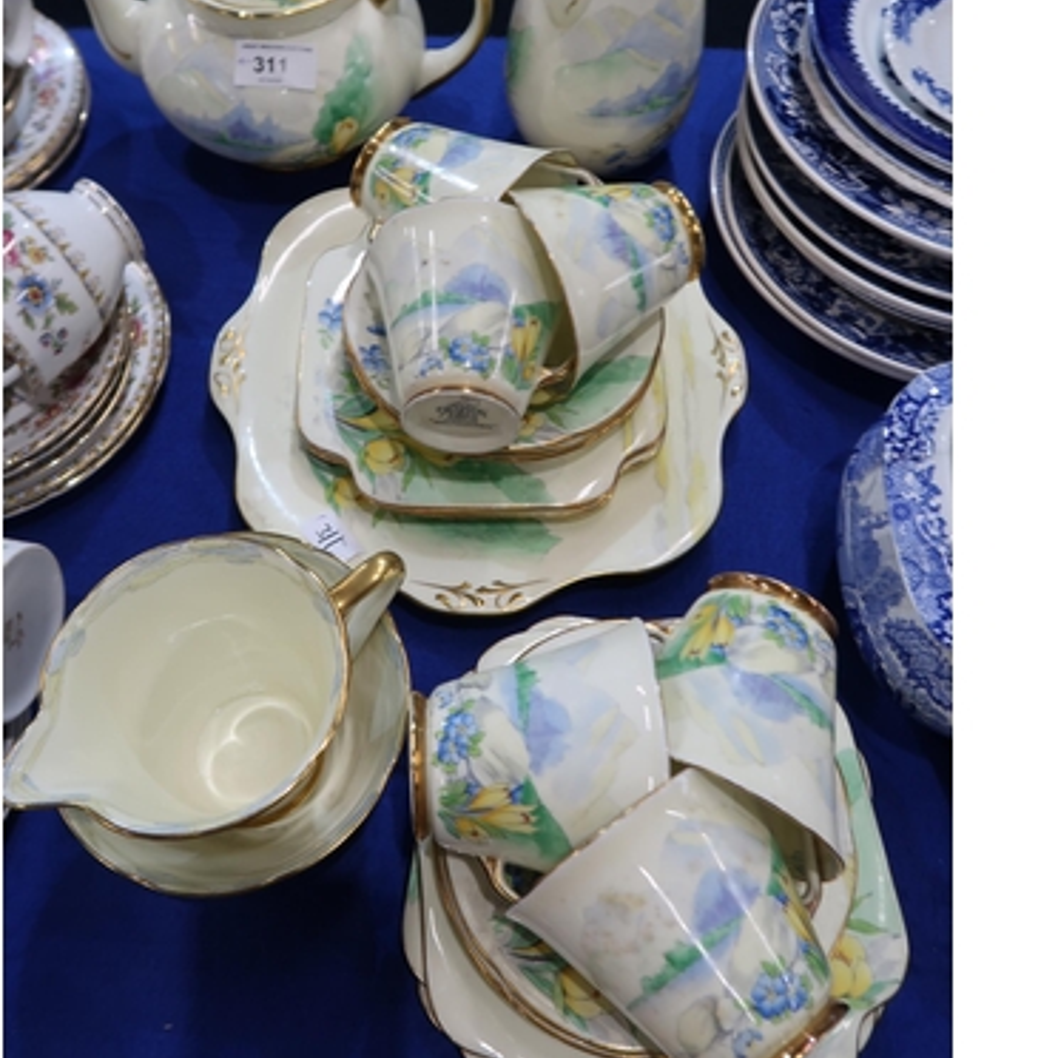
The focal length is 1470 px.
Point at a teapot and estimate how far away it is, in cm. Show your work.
Position in the image: (277, 24)
Endpoints: (89, 12), (482, 35)
Apparent span = sqrt((482 - 89)^2 + (35 - 12)^2) = 394 px
Real span ≈ 19.7 cm
Distance from the camera = focal length * real span / apparent span = 1470 * 19.7 / 394 = 73.5 cm
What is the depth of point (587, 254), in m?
0.609
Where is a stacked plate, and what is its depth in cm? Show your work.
Position in the image: (587, 1033)
Endpoints: (422, 994), (905, 971)
Apparent span = sqrt((905 - 422)^2 + (994 - 971)^2) = 484 px
Real span ≈ 18.2 cm
Distance from the camera = focal length * real span / apparent span = 1470 * 18.2 / 484 = 55.3 cm
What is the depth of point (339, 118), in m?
0.759
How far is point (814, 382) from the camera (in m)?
0.775
